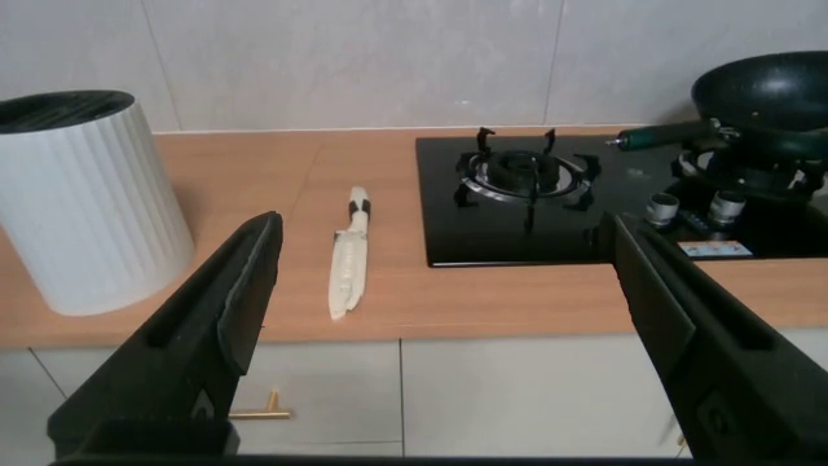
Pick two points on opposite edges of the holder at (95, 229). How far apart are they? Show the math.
Real span: about 23.2 cm
Endpoints: (43, 93), (125, 305)
Span in pixels = sqrt((125 - 43)^2 + (305 - 93)^2) = 227 px
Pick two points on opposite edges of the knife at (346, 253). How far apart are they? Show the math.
Real span: about 4.2 cm
Endpoints: (333, 252), (366, 255)
Span in pixels = sqrt((366 - 333)^2 + (255 - 252)^2) = 33 px
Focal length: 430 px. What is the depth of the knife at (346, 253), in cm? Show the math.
Depth = focal length * real span / span in pixels = 430 * 4.2 / 33 = 54.7 cm
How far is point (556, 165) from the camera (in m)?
0.69
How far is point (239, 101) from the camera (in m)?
0.89
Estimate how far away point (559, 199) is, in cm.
64.1
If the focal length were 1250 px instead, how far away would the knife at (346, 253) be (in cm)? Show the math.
Depth = focal length * real span / span in pixels = 1250 * 4.2 / 33 = 159.1 cm
